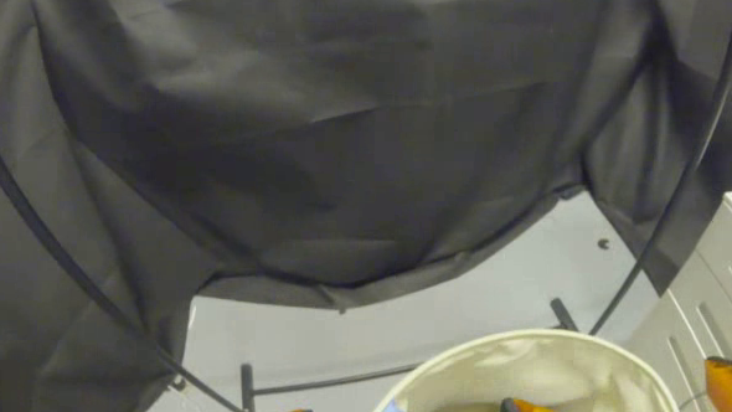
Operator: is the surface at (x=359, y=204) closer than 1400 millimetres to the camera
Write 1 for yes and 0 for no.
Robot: 1
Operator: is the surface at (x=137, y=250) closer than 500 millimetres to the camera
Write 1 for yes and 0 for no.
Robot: 0
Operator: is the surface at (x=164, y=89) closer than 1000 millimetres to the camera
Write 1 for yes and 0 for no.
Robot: 1
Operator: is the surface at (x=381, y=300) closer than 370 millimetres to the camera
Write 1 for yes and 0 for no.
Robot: 0
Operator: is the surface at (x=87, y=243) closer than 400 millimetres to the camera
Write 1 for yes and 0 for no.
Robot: 0
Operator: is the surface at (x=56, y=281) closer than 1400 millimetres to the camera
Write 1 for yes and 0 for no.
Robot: 1
